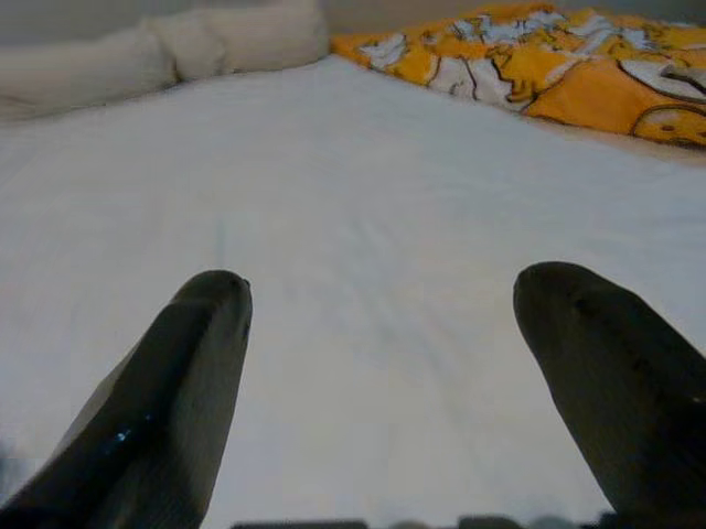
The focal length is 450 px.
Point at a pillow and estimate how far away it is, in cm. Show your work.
Pixel: (45, 79)
Opposite edges: (78, 42), (89, 105)
Size in the image = sqrt((89 - 78)**2 + (105 - 42)**2) = 64 px
Actual size ~ 13.1 cm
Depth = focal length * actual size / size in the image = 450 * 13.1 / 64 = 92.1 cm
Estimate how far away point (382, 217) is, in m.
0.48
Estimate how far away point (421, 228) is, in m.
0.46
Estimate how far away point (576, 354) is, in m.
0.08
